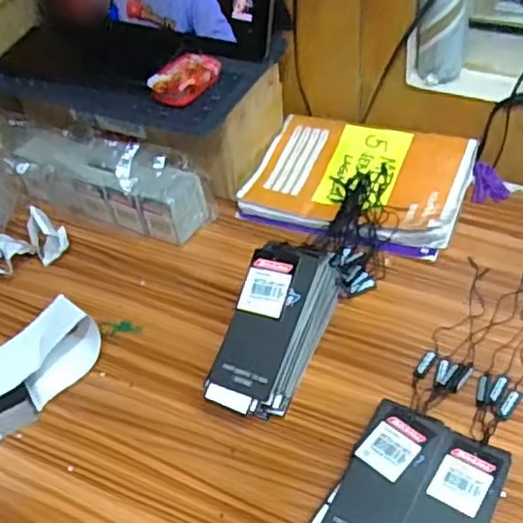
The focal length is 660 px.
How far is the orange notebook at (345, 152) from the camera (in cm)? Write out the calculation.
Edges: (261, 158), (463, 204)
Real span ≈ 20.4 cm
Span in pixels = √((463 - 261)² + (204 - 158)²) = 207 px
Distance from the camera = focal length × real span / span in pixels = 660 × 20.4 / 207 = 65.0 cm
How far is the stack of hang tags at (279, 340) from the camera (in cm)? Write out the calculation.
Edges: (307, 245), (243, 415)
Real span ≈ 13.8 cm
Span in pixels = √((307 - 243)² + (415 - 245)²) = 182 px
Distance from the camera = focal length × real span / span in pixels = 660 × 13.8 / 182 = 50.0 cm
